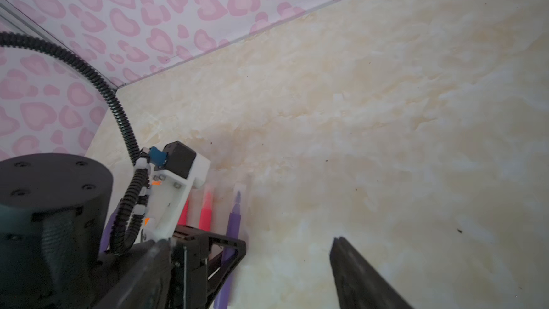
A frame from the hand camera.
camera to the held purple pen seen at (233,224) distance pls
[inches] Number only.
10.5

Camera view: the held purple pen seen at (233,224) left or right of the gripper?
left

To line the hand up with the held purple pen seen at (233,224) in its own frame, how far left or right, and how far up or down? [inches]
left: 0.7 / down: 5.2

